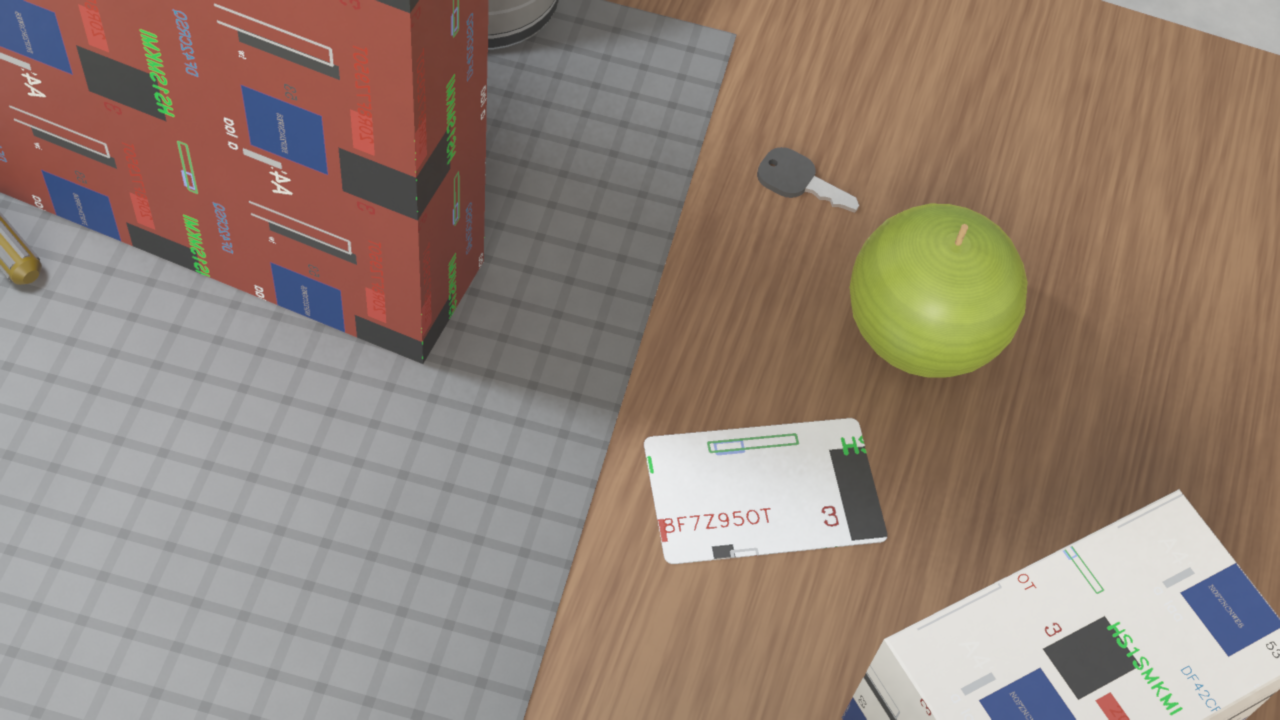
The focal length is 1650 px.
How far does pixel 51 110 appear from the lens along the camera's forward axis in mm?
606

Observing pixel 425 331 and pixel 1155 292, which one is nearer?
pixel 425 331

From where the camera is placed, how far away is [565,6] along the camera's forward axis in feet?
2.484

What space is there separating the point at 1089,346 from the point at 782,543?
0.164 m

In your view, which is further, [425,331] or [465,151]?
[425,331]

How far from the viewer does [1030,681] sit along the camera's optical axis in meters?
0.522

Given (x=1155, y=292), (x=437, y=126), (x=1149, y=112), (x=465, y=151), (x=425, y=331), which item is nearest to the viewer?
(x=437, y=126)

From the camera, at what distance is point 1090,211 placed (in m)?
0.722

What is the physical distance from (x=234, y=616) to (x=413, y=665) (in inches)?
2.60

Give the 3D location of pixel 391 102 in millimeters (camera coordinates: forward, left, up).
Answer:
(522, 78, 81)

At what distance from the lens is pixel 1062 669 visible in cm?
52.5

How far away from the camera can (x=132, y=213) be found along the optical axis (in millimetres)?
643

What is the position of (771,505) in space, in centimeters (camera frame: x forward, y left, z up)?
(62.8, -5.0, -5.5)

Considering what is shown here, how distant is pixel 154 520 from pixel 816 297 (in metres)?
0.276

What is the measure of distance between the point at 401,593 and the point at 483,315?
0.408 feet

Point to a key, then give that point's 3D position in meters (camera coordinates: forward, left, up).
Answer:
(799,179), at (0.712, -0.069, 0.078)

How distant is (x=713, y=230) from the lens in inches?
27.45

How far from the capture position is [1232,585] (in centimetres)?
54.7
